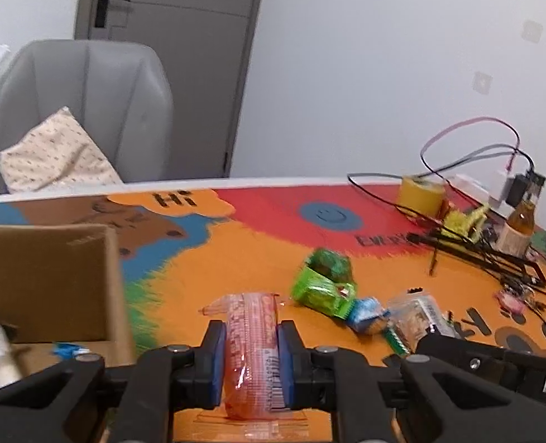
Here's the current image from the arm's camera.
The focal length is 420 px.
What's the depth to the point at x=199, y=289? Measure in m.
0.389
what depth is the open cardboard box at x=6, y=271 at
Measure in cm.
23.4
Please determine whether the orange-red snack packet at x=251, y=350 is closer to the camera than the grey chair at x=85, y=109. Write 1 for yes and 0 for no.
1
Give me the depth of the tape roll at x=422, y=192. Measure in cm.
65.6
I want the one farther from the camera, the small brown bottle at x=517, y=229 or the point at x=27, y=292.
small brown bottle at x=517, y=229
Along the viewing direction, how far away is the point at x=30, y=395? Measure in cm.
7.5
